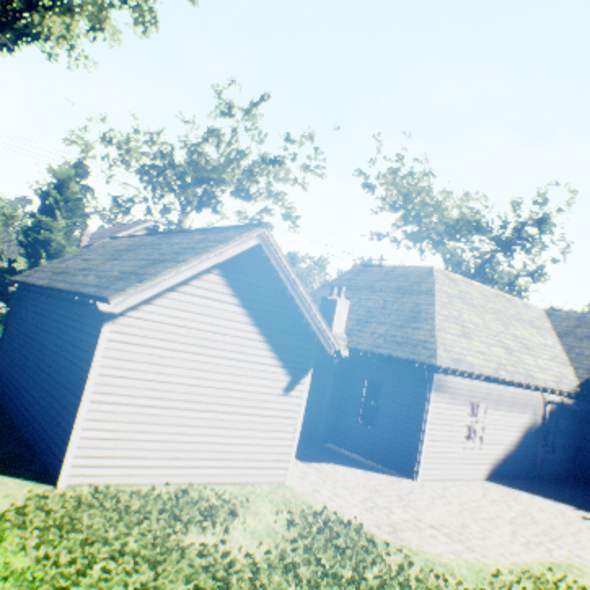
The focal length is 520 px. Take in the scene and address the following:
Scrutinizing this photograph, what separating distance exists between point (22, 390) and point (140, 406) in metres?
5.27

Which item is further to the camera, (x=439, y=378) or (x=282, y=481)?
(x=439, y=378)

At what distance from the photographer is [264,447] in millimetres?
12888

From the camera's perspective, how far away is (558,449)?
2094 centimetres

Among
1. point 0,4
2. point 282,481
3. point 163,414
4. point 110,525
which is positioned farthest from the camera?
point 0,4

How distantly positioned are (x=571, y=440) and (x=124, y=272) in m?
19.2

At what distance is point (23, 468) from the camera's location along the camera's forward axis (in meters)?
11.0

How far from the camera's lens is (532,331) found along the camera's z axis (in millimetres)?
24501

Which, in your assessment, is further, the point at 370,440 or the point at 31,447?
the point at 370,440

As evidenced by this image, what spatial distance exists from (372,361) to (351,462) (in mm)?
3456

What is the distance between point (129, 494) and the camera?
10612 millimetres

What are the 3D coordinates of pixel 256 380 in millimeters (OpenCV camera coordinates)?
(-824, 1959, 12633)

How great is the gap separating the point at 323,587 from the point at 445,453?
9.82 metres

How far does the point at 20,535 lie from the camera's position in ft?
26.8

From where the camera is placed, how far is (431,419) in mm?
16313

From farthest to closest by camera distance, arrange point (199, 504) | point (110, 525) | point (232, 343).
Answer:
point (232, 343) > point (199, 504) > point (110, 525)

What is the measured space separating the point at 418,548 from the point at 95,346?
736cm

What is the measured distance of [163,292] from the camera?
36.8ft

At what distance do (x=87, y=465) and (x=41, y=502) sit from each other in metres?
1.22

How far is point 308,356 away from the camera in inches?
530

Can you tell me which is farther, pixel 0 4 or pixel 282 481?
pixel 0 4

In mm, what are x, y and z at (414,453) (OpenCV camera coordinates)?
(3757, 4831, 16318)

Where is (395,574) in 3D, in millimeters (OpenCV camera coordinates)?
(1688, 4515, 8904)
